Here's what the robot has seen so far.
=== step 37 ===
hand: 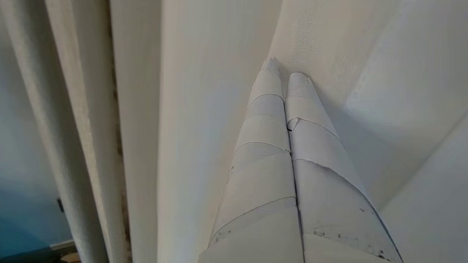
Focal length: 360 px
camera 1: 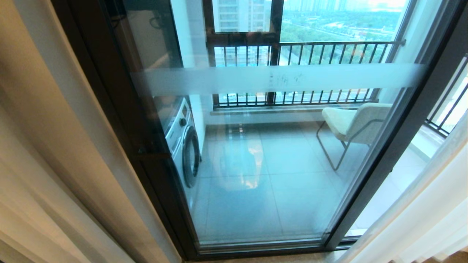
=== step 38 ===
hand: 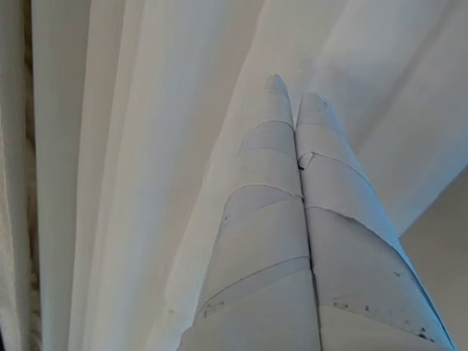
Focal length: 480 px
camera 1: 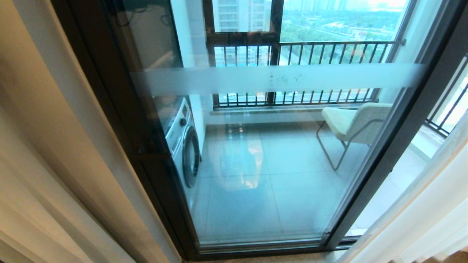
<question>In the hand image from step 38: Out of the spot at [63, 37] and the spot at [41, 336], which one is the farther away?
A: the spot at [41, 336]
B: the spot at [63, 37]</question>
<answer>A: the spot at [41, 336]</answer>
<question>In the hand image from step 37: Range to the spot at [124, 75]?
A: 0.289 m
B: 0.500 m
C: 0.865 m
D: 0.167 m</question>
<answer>A: 0.289 m</answer>
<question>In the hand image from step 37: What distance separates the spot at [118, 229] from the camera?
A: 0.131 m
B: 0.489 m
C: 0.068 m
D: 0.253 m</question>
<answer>B: 0.489 m</answer>
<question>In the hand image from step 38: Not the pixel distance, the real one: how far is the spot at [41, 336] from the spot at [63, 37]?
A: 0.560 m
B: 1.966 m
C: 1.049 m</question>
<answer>A: 0.560 m</answer>
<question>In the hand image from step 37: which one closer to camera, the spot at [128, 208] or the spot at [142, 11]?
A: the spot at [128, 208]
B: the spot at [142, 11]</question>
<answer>B: the spot at [142, 11]</answer>
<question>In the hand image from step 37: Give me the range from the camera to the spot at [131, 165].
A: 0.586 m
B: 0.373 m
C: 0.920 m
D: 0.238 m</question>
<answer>B: 0.373 m</answer>
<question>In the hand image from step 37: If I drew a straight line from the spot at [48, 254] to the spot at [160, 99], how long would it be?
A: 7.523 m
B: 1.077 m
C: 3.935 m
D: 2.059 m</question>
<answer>B: 1.077 m</answer>
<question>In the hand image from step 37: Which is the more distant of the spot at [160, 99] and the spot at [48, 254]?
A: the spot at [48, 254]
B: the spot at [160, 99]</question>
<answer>A: the spot at [48, 254]</answer>
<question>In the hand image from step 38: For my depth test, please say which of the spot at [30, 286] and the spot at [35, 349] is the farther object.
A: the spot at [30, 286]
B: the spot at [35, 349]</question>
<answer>B: the spot at [35, 349]</answer>
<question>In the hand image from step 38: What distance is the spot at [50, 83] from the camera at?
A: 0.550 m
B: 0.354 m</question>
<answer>B: 0.354 m</answer>
